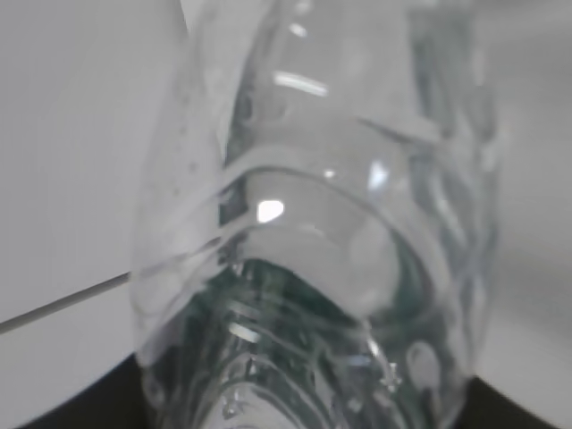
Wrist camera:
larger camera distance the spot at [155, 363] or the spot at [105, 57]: the spot at [105, 57]
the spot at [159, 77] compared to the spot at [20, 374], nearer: the spot at [20, 374]
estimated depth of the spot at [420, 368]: 8.5 cm
